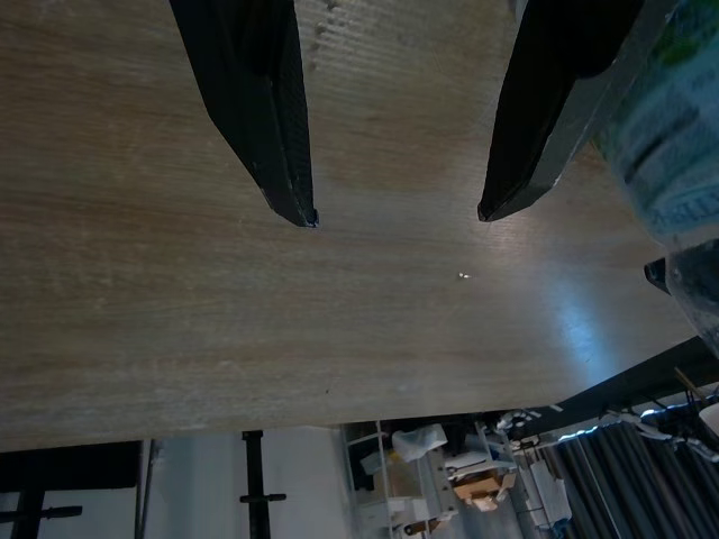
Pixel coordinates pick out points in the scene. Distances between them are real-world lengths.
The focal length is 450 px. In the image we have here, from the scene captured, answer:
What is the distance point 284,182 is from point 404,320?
30.0 cm

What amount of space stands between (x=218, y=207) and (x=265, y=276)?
0.234ft

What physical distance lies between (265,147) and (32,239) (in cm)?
19.4

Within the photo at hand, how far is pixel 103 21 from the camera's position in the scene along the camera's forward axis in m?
0.132

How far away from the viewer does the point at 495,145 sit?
0.315 feet

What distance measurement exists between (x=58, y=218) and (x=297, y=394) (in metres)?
0.349

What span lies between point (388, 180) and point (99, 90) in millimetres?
123

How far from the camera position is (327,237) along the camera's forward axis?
0.250m

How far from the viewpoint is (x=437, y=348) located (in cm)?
45.5

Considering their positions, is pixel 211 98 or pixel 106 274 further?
pixel 106 274

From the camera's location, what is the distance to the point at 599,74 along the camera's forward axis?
6.5cm

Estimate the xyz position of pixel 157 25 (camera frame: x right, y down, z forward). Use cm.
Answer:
(-6.3, -7.8, 13.6)

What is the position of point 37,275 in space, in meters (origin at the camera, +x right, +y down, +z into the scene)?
(-0.171, -0.002, 0.233)

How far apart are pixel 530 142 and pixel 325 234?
0.575ft

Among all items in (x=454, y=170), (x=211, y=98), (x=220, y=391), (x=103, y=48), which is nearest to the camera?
(x=211, y=98)

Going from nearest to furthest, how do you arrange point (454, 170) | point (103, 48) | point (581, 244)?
point (103, 48)
point (454, 170)
point (581, 244)

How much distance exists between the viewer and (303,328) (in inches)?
13.79

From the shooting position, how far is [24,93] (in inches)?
5.78

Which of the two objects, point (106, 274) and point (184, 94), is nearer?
point (184, 94)

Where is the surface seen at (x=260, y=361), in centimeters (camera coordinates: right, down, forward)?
(-9.0, 7.2, 39.4)

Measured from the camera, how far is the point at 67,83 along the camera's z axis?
14.6cm

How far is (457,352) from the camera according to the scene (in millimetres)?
474

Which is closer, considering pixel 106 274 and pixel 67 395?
pixel 106 274
